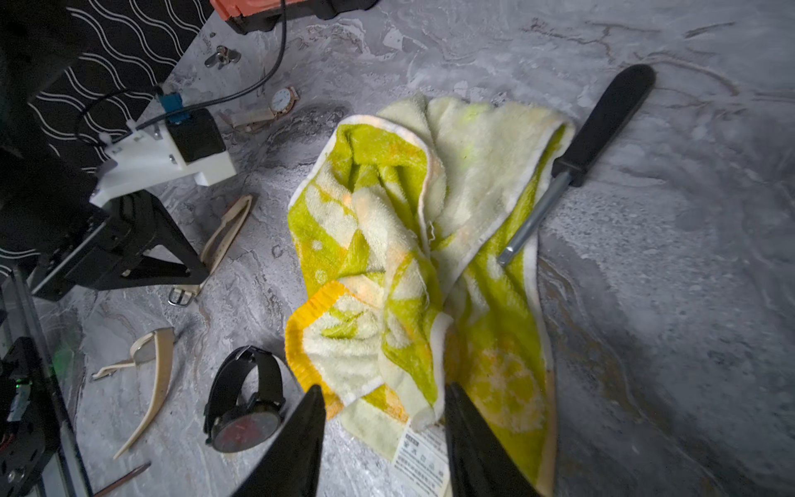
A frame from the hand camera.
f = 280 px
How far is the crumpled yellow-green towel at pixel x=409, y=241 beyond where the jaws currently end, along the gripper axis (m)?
0.087 m
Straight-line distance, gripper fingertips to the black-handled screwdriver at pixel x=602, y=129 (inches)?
7.4 in
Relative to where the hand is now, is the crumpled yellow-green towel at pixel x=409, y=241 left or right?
Right
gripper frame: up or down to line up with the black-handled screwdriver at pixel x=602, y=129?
Up
